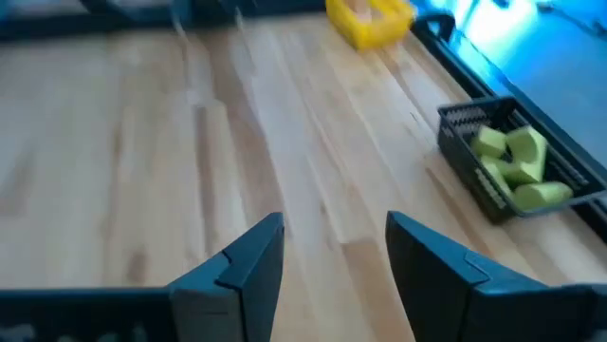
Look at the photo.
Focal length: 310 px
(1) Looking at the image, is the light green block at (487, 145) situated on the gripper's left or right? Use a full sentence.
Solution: The lateral correction needed for the light green block at (487, 145) is to the right.
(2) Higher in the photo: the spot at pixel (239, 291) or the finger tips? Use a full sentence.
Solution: The finger tips are higher in the photo.
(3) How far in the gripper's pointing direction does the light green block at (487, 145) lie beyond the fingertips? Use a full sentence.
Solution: The remaining forward travel before the fingers are even with the light green block at (487, 145) is 257 mm.
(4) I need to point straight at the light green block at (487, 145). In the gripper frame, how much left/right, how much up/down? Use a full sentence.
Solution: The alignment correction needed for the light green block at (487, 145) in gripper coordinates is 200 mm right and 43 mm down.
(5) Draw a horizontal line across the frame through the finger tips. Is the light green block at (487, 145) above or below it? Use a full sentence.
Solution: In the frame, the light green block at (487, 145) is above the finger tips.
